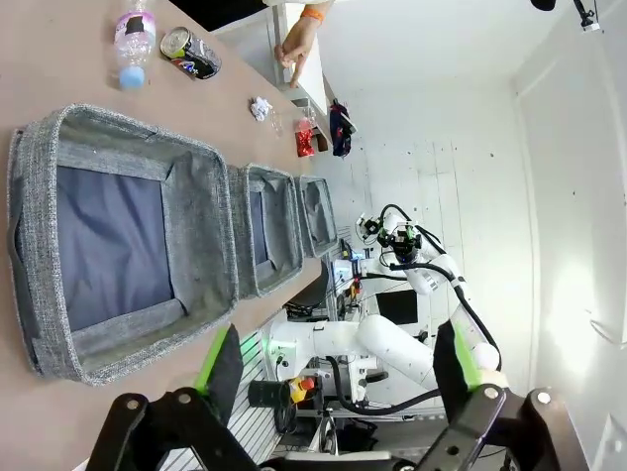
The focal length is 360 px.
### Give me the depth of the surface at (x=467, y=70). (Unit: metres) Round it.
3.3

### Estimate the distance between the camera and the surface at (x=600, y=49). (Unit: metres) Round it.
1.6

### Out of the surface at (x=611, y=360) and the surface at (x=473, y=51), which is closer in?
surface at (x=611, y=360)

